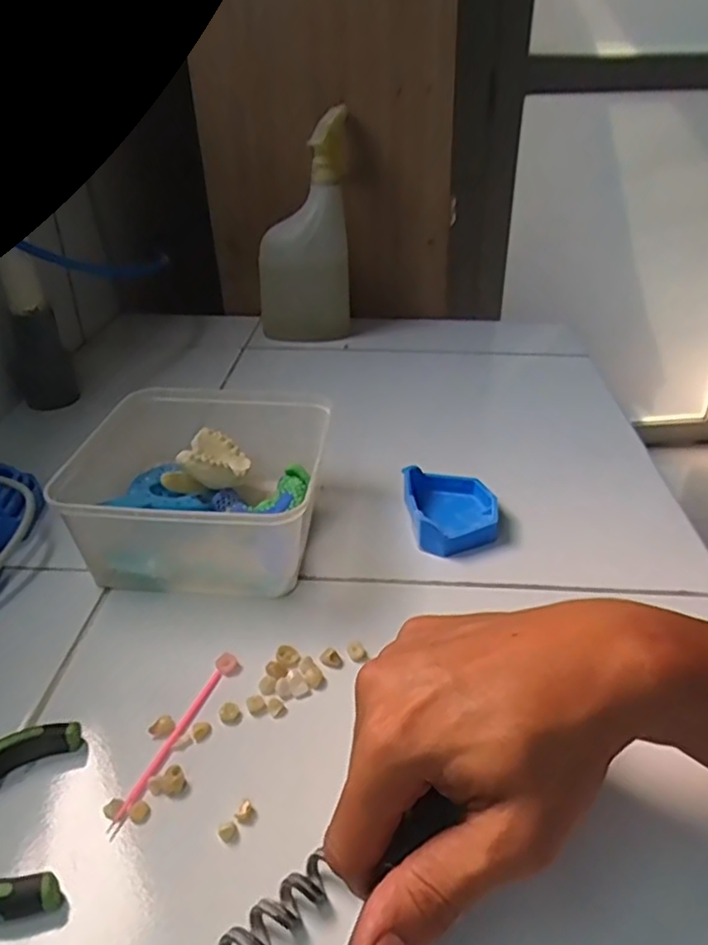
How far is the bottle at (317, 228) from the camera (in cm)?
76.8
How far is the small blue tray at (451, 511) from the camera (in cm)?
48.2
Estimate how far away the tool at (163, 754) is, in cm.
33.3
